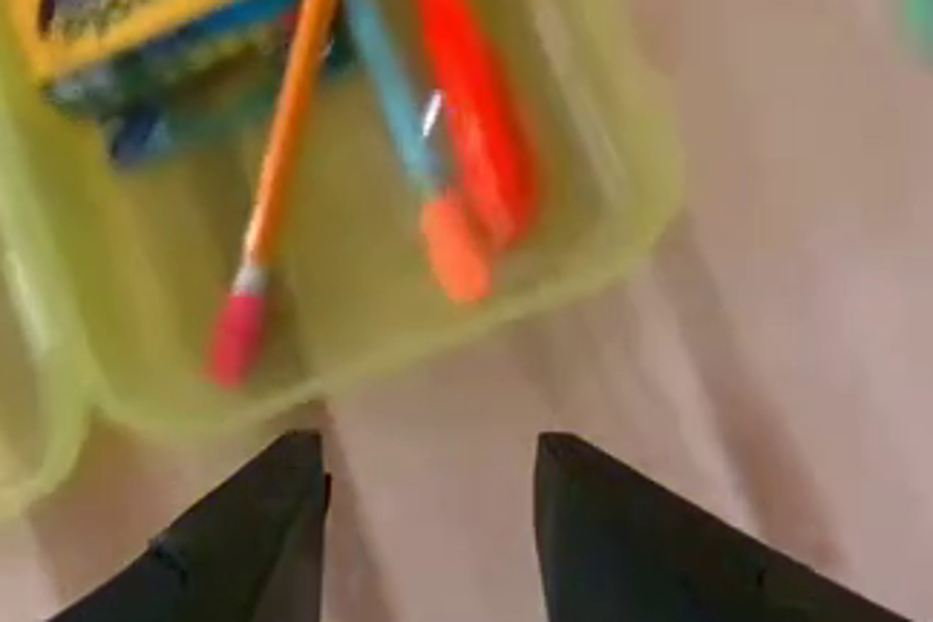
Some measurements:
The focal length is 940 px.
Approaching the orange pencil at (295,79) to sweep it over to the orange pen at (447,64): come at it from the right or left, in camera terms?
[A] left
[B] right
A
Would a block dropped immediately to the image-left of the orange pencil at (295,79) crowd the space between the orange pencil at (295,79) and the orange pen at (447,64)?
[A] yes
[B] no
B
